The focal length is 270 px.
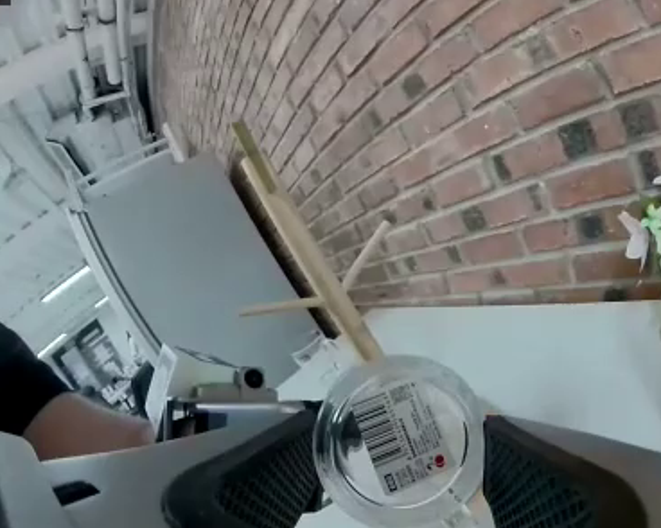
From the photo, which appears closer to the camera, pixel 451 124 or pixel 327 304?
pixel 327 304

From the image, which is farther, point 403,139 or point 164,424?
point 403,139

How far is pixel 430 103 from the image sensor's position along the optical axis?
36.5 centimetres

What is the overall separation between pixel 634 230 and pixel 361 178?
49.0 cm

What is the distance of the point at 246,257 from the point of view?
3.298ft

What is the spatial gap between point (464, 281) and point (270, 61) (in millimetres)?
690

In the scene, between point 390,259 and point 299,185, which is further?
point 299,185

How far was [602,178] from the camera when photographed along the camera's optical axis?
217 mm

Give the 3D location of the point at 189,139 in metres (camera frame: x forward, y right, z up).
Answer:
(1.427, -0.794, 0.677)

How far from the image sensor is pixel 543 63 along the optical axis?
0.216m

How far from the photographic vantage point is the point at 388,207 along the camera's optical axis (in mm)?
550

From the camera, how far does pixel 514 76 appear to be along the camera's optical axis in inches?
9.88

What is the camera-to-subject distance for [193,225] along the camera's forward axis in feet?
3.082

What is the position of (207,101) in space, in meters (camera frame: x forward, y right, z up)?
(1.016, -0.516, 0.643)

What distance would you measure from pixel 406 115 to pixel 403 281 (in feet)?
1.223

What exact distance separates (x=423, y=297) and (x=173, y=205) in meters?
0.869

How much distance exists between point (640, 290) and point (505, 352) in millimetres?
219

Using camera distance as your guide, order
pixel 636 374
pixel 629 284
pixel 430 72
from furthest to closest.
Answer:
pixel 430 72
pixel 629 284
pixel 636 374

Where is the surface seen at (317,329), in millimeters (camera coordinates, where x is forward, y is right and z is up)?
(1084, -59, -261)

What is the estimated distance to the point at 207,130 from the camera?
115.2 centimetres

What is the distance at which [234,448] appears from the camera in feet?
0.205

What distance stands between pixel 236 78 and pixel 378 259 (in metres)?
0.705

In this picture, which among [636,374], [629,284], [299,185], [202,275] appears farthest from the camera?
[202,275]
